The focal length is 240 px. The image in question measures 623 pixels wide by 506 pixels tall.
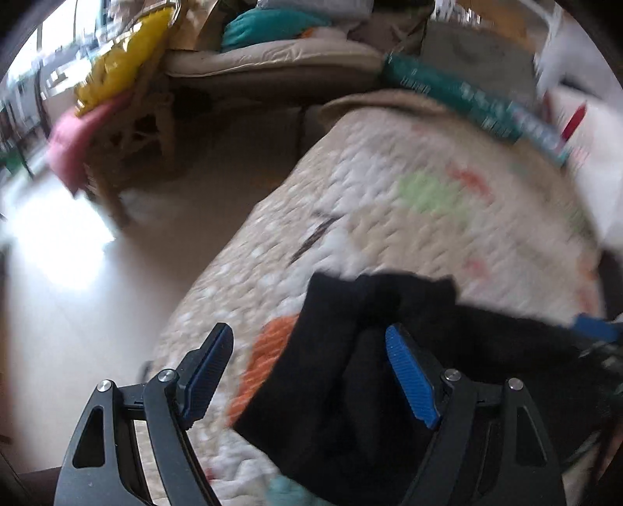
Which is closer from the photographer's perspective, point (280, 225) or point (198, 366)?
point (198, 366)

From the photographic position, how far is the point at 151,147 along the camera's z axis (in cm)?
59.0

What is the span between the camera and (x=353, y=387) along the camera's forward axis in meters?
0.11

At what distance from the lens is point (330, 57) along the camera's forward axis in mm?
318

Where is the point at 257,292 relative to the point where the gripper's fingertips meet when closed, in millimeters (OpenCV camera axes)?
(-35, -13, 33)

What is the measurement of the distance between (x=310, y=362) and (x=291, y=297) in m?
0.05

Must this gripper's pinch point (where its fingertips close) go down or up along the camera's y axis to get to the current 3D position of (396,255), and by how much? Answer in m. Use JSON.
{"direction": "up", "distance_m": 0.039}

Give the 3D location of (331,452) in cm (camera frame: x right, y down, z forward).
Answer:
(1.1, 9.6, 9.1)

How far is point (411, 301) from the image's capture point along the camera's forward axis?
0.14 metres

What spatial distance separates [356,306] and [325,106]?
16.12 inches

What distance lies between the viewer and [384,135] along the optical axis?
11.48 inches

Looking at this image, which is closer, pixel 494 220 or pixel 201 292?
pixel 201 292

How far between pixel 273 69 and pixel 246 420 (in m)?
0.51

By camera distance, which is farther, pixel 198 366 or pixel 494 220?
pixel 494 220

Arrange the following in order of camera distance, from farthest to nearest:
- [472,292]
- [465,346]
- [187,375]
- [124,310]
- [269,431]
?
[124,310]
[472,292]
[465,346]
[269,431]
[187,375]

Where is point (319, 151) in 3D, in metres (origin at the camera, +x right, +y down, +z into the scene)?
(0.014, -0.141, 0.285)

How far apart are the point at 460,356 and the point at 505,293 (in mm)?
116

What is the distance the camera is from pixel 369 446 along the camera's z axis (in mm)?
91

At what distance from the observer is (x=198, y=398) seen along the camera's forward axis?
0.216 ft

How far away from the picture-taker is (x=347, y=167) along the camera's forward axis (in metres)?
0.24

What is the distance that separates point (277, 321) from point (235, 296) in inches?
1.61

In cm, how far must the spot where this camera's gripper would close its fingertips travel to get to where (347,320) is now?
2.2

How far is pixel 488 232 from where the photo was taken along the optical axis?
0.719ft

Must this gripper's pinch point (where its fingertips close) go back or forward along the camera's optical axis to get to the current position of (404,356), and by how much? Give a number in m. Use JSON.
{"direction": "back", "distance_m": 0.043}

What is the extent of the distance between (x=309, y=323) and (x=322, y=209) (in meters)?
0.11

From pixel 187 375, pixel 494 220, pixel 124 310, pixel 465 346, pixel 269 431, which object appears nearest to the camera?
pixel 187 375

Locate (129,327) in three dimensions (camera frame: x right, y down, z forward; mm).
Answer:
(-405, 149, 413)
